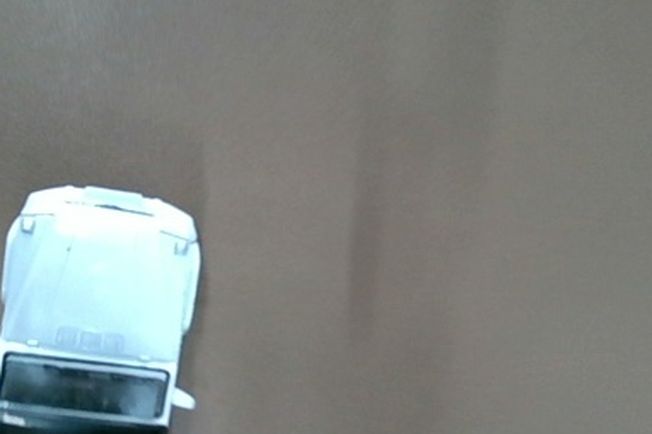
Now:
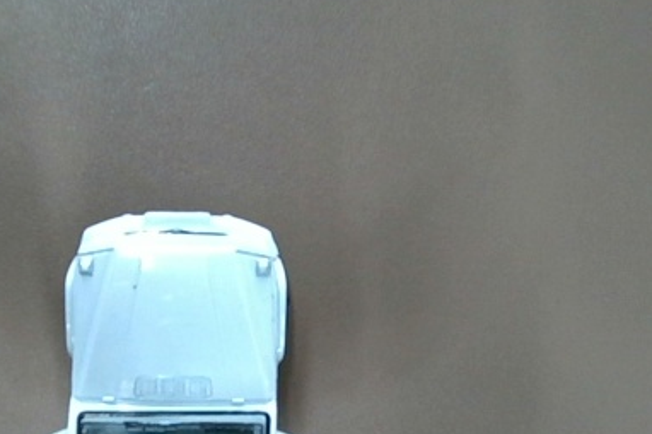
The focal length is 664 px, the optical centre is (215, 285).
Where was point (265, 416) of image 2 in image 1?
[166, 373]
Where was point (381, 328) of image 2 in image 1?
[275, 311]
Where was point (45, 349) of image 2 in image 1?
out of view
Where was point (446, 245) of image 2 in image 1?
[335, 241]
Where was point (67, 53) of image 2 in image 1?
[8, 45]
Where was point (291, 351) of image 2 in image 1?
[195, 326]
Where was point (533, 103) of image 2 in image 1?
[415, 124]
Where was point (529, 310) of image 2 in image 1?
[403, 302]
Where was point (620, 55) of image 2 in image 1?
[490, 89]
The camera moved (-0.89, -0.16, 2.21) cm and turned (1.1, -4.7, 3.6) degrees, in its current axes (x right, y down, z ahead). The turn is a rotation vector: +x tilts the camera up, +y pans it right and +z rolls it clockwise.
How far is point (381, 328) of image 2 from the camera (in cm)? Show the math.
Same point in image 1: (275, 311)
Lens distortion: small
Without the rotation = (275, 311) rotated by (-1.1, 4.7, -3.6) degrees = (332, 319)
Parallax in x = 332 − 381 = -49 px
Pixels from centre = 332 − 215 = 117 px
Depth = (focal length × move right − pixels from centre × move ahead) ÷ parallax = (664 × (-0.89) − 117 × 2.21) ÷ (-49) = (-590.96 − 258.57) ÷ (-49) = -849.53 ÷ (-49) = 17.3 cm
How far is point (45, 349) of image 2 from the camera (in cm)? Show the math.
Same point in image 1: out of view, so can't triangulate
Depth ≈ 17.3 cm
